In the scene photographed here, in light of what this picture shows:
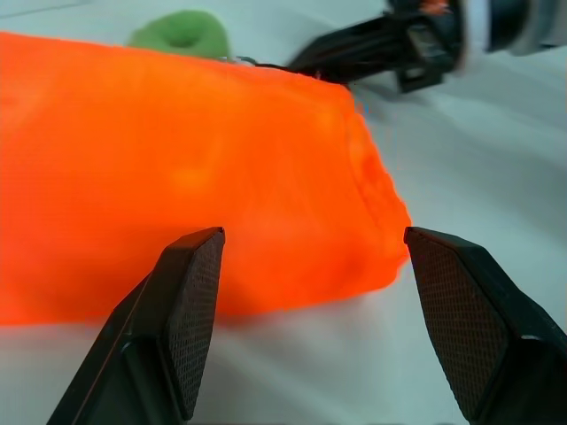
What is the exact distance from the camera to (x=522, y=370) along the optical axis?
2.35 inches

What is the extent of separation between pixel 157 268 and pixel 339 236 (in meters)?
0.071

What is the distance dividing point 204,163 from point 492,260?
9.3 centimetres

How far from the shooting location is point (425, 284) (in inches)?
3.55

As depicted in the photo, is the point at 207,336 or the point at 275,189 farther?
the point at 275,189

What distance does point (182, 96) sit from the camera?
0.430 ft

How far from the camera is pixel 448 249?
0.260 ft

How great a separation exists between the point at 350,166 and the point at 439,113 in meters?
0.135

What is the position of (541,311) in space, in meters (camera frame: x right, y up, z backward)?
(0.047, -0.018, -0.063)

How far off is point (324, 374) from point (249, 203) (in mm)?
66

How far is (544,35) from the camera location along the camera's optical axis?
193mm

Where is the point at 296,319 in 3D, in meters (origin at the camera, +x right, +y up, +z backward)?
(0.005, -0.039, -0.129)

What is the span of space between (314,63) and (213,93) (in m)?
0.101

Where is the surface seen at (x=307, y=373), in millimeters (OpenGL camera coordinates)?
(9, -55, -121)

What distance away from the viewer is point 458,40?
189mm

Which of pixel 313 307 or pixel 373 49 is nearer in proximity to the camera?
pixel 313 307

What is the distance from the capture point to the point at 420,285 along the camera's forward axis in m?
0.094

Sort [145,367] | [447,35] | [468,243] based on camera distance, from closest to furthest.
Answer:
[145,367]
[468,243]
[447,35]

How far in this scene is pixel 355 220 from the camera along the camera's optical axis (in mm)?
131

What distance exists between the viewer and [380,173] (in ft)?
0.499

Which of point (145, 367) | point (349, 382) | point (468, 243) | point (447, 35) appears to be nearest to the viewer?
point (145, 367)

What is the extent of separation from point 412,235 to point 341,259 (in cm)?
3.4
